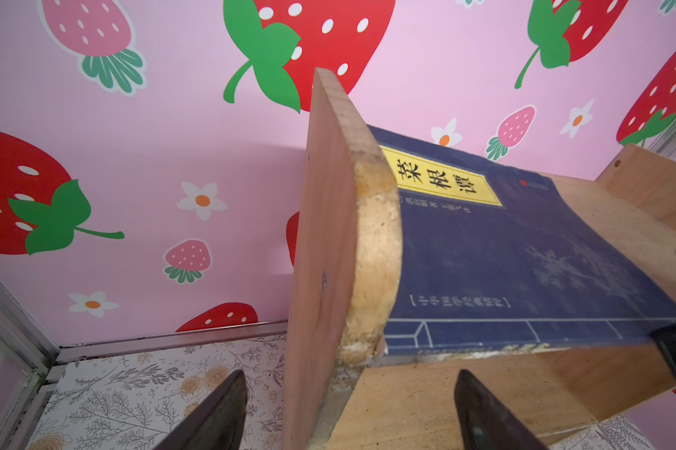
If the robot picked up the navy book at (515, 279) and carried it over to the yellow label at (422, 175), would it move up or down in the image? up
From the navy book at (515, 279), is the gripper toward the left or right edge of the image? left
Which way along the left-right axis of the frame is the hand from the yellow label at (422, 175)? left
